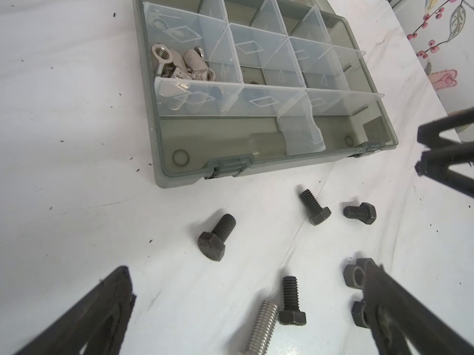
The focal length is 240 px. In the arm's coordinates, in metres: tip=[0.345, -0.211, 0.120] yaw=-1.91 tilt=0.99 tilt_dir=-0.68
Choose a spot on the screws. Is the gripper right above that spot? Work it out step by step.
Screws: at (314, 207)
Going straight down, the gripper lands at: (180, 273)
Offset right in the image ≈ 0.132 m
Offset up in the image ≈ 0.056 m
Image right, in the arm's axes = (cos(yaw), sin(yaw)) = (cos(-1.91), sin(-1.91)) = (-0.333, -0.943)
Image up, in the arm's axes = (-sin(yaw), cos(yaw)) = (0.943, -0.333)
Move = offset right × image right + offset up × image up = 0.132 × (-0.333, -0.943) + 0.056 × (0.943, -0.333) = (0.009, -0.143) m
New position = tip + move = (0.345, -0.211) + (0.009, -0.143) = (0.354, -0.354) m
Distance to move = √(0.009² + (-0.143)²) = 0.143 m
Lined up (within 0.02 m)? 0.143 ≥ 0.02, so no
